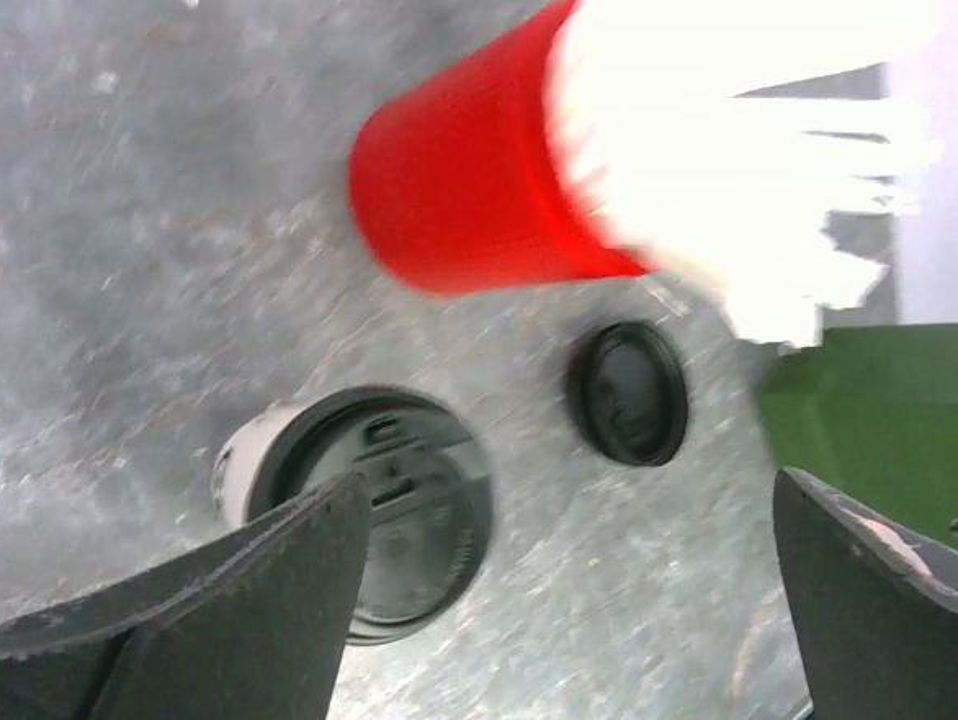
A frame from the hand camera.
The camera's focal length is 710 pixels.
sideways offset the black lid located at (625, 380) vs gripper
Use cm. right 3.4 cm
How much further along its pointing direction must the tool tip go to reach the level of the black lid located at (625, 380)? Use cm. about 21.2 cm
